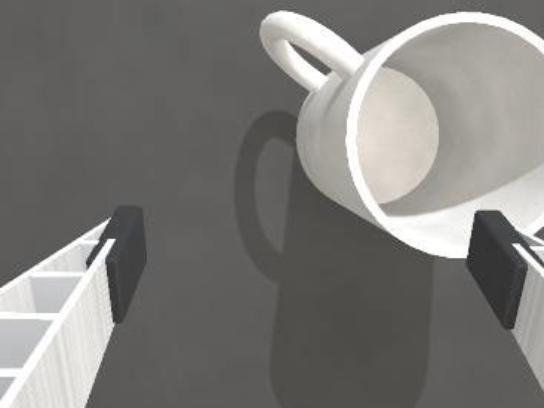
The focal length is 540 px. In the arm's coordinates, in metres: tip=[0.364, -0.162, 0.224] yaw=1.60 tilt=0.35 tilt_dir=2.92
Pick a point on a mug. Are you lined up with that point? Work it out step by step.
Mug: pixel (435, 125)
Going straight down, the gripper lands at: (264, 186)
Gap right in the picture ≈ 0.087 m
Gap up in the picture ≈ 0.031 m
Picture right, in the arm's axes = (cos(yaw), sin(yaw)) = (cos(1.60), sin(1.60)) = (-0.029, 1.000)
Picture up, in the arm's axes = (-sin(yaw), cos(yaw)) = (-1.000, -0.029)
Move = gap right * picture right + gap up * picture up = 0.087 * (-0.029, 1.000) + 0.031 * (-1.000, -0.029) = (-0.034, 0.086) m
New position = tip + move = (0.364, -0.162) + (-0.034, 0.086) = (0.330, -0.076) m
Distance to move = sqrt((-0.034)^2 + 0.086^2) = 0.092 m
Lined up (within 0.02 m)? 0.092 >= 0.02, so no
